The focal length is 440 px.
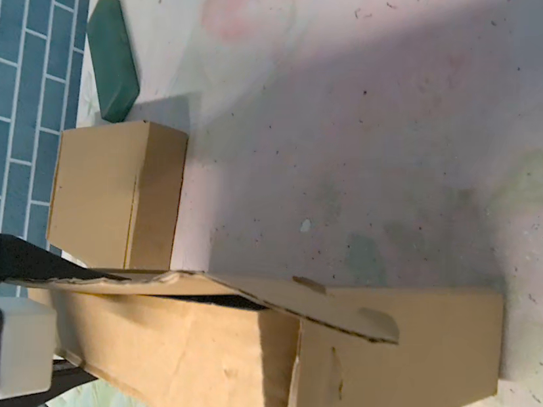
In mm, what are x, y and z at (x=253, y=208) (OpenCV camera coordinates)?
(-16, 7, 416)

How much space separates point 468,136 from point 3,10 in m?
0.81

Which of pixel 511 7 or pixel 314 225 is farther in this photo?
pixel 314 225

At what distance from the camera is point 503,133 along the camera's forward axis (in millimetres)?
265

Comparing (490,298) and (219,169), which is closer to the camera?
(490,298)

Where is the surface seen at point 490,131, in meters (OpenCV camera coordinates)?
(0.131, -0.039, 0.271)

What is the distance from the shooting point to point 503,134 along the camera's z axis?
0.27 meters

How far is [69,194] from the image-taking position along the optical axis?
628 millimetres

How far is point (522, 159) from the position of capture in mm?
255

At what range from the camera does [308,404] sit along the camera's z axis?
13.5cm

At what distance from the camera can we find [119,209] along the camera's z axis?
49.8 cm

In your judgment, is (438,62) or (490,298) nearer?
(490,298)

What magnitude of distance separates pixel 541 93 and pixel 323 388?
0.21 metres

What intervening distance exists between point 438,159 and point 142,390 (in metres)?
0.22

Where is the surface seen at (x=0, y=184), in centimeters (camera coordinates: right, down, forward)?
(-47.0, -2.7, 76.7)

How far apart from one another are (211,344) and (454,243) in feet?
0.61

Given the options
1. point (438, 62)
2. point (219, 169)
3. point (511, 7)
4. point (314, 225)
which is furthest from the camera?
point (219, 169)

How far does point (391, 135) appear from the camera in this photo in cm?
32.0

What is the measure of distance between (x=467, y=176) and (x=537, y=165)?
0.04 metres

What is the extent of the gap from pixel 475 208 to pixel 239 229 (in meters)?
0.22

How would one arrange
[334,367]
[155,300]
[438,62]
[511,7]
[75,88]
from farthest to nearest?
[75,88], [438,62], [511,7], [155,300], [334,367]

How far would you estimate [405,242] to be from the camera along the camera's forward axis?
0.981ft

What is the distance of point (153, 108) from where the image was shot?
58.8cm
